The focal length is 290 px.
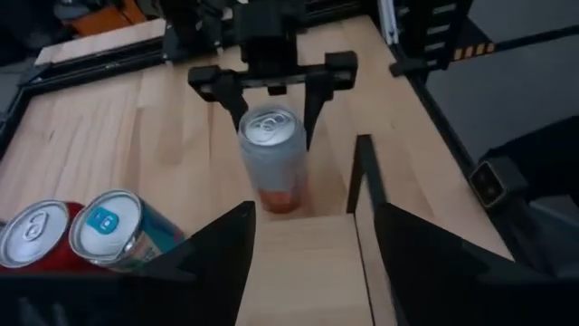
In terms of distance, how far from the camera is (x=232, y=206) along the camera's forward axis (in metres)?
0.398

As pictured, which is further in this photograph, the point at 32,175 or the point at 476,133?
the point at 476,133

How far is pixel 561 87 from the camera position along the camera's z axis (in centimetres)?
141.5

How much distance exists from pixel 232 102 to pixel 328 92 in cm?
10.4

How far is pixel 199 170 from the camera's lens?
43.9cm

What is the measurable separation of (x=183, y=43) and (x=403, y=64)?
424mm

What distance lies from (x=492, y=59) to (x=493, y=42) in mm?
141

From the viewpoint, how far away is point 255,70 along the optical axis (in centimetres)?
31.5

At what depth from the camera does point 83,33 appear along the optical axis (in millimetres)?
1831

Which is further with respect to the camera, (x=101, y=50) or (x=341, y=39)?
(x=101, y=50)

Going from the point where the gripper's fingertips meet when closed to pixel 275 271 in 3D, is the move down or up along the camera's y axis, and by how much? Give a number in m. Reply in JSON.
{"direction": "down", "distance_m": 0.089}

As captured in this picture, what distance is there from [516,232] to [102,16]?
7.457ft

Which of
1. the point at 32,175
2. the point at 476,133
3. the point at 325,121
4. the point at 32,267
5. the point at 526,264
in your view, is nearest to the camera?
the point at 32,267

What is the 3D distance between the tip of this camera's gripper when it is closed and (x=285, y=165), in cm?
17.2

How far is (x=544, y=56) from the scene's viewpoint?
5.053 feet

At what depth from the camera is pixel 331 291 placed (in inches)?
11.10

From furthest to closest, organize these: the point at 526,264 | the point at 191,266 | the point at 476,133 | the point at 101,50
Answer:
the point at 476,133, the point at 101,50, the point at 526,264, the point at 191,266

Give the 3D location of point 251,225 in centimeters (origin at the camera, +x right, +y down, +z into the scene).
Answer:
(-1.3, 1.9, 9.6)

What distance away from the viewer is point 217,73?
1.025 feet

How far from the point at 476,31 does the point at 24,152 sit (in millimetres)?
2137

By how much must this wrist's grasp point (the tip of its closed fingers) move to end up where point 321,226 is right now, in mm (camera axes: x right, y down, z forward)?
(22, 47, 210)

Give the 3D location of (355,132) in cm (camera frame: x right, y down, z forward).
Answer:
(9.5, -4.9, 43.4)

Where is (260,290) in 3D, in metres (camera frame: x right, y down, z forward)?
(-0.032, 0.124, 0.292)

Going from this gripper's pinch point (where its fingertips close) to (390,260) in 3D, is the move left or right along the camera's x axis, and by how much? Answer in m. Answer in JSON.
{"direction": "right", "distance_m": 0.021}

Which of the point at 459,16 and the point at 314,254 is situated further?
the point at 459,16

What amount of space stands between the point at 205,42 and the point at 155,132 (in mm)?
221

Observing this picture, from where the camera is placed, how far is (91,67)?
0.623 metres
